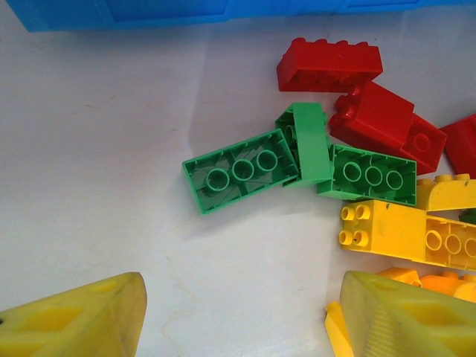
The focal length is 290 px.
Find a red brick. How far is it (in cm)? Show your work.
Pixel: (331, 65)
Edge pixels: (278, 64), (382, 67)
Size in pixels = sqrt((382 - 278)^2 + (67 - 64)^2) = 104 px
Real size ≈ 6.9 cm
Distance = focal length * real size / size in pixels = 290 * 6.9 / 104 = 19.2 cm
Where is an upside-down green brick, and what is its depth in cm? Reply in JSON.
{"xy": [242, 171], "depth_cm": 17.5}
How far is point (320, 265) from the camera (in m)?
0.193
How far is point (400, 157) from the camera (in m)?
0.200
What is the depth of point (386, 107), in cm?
19.0
